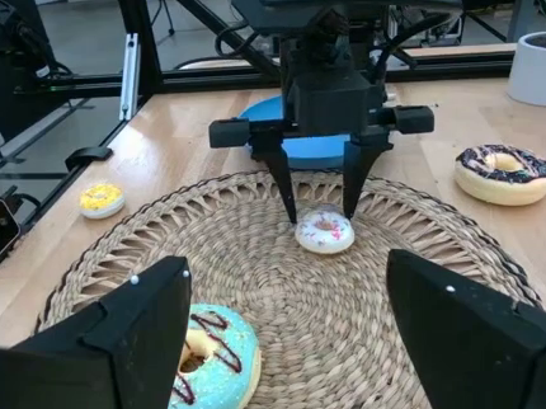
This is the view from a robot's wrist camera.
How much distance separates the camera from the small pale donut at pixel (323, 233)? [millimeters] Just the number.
339
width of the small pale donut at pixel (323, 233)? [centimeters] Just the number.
4.8
